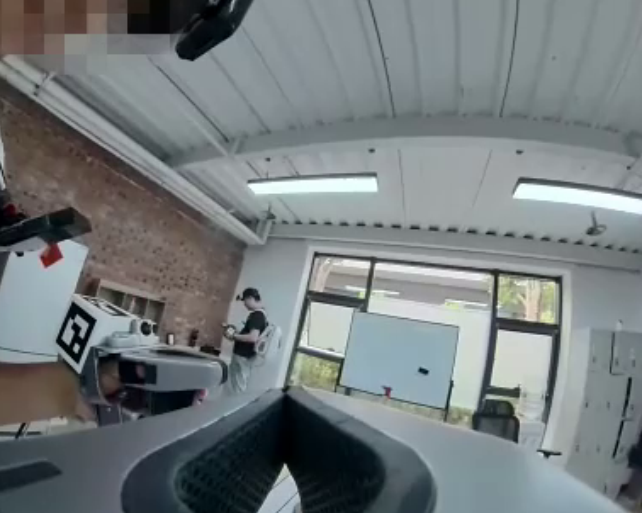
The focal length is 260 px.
(1) Tell me the distance between the camera and the brick wall @ 123,238.
Solution: 2.19 meters.
(2) Give me the range from the camera to the spot at 486,411.
Solution: 2.01 meters.
(3) Find a whiteboard. Give the pixel, then the depth in m.
Solution: 401,359, 2.66 meters
